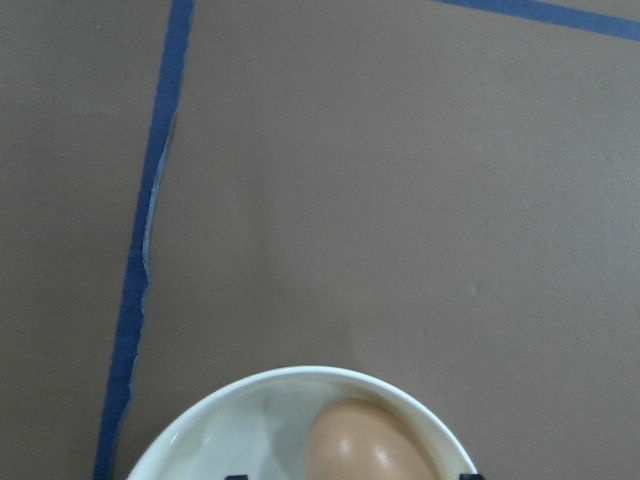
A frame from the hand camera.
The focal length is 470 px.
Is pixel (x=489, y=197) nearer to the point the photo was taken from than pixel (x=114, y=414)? No
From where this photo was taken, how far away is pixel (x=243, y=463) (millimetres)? Pixel (x=243, y=463) sits about 177 millimeters away.
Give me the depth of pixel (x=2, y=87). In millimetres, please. That's 188 millimeters.
